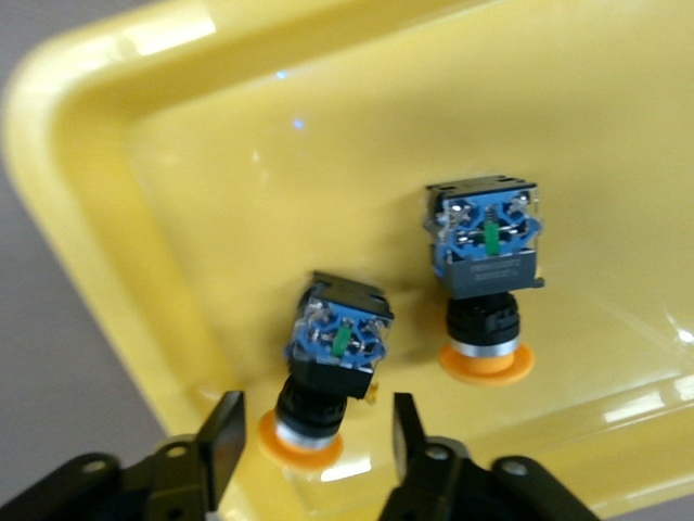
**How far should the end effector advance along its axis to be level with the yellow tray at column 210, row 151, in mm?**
5 mm.

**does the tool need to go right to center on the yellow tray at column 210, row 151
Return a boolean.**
False

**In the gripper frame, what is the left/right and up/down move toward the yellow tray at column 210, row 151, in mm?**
41 mm left and 101 mm up.

